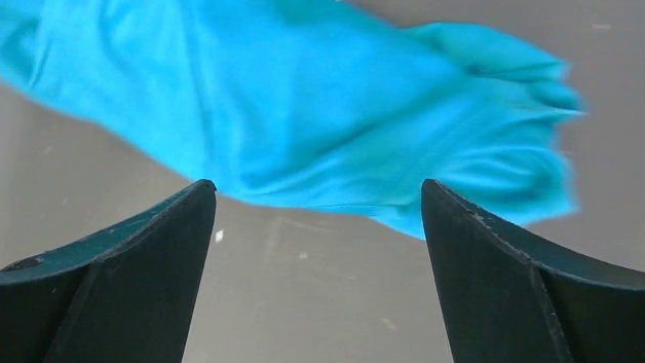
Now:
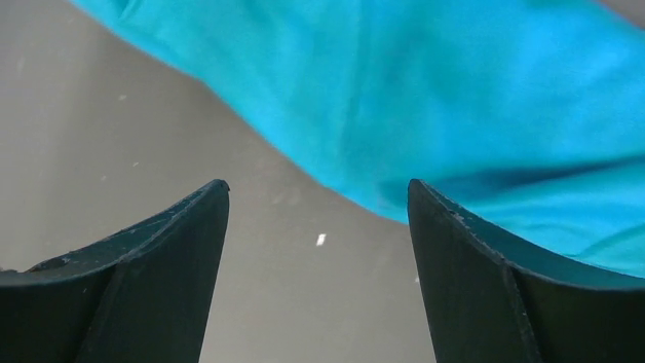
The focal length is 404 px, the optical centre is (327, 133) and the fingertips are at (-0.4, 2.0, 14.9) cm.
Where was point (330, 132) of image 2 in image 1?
[198, 144]
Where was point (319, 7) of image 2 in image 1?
[163, 53]
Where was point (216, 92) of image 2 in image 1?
[110, 129]
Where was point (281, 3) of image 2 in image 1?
[138, 55]
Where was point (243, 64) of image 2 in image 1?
[124, 104]
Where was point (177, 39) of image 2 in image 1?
[74, 96]
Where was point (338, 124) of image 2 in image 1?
[201, 136]
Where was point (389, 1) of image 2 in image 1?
[207, 39]
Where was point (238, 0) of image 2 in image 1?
[108, 59]
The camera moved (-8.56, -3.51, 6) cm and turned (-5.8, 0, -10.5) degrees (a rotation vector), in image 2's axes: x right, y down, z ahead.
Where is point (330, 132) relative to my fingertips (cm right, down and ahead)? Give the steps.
In image 1: (198, 144)
Lens distortion: small
Without the rotation = (198, 144) rotated by (5.8, 0, 10.5) degrees = (201, 79)
Disparity in x = 201 - 330 = -129 px
Pixels from centre = 201 - 327 = -126 px
Depth = (focal length * move right - pixels from centre * move ahead) / disparity = (404 * (-8.56) - (-126) * 6) / (-129) = (-3458.24 - (-756)) / (-129) = -2702.24 / (-129) = 20.9 cm
Right of the camera = (x - centre x) * depth / focal length = (330 - 327) * 20.9 / 404 = 0.2 cm
Down from the camera = (y - centre y) * depth / focal length = (132 - 133) * 20.9 / 404 = -0.1 cm
From the fingertips = (right, down, depth) - fingertips = (0.2, -0.1, 20.9) - (-0.4, 2.0, 14.9) = (0.6, -2.1, 6.0) cm
Between the fingers? no
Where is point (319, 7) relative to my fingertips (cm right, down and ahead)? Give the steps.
In image 1: (163, 53)
Lens distortion: small
Without the rotation = (163, 53) rotated by (5.8, 0, 10.5) degrees = (180, -20)
Disparity in x = 180 - 319 = -139 px
Pixels from centre = 180 - 327 = -147 px
Depth = (focal length * move right - pixels from centre * move ahead) / disparity = (404 * (-8.56) - (-147) * 6) / (-139) = (-3458.24 - (-882)) / (-139) = -2576.24 / (-139) = 18.5 cm
Right of the camera = (x - centre x) * depth / focal length = (319 - 327) * 18.5 / 404 = -0.4 cm
Down from the camera = (y - centre y) * depth / focal length = (7 - 133) * 18.5 / 404 = -5.8 cm
From the fingertips = (right, down, depth) - fingertips = (-0.4, -5.8, 18.5) - (-0.4, 2.0, 14.9) = (0.0, -7.8, 3.6) cm
Between the fingers? no
